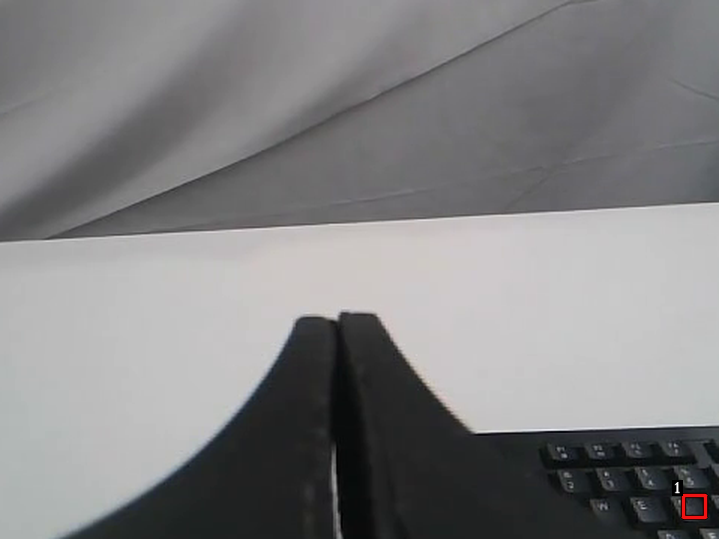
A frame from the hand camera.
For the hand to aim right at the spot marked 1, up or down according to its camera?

Should be down.

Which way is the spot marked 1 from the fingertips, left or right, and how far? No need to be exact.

About 4 inches right, I think.

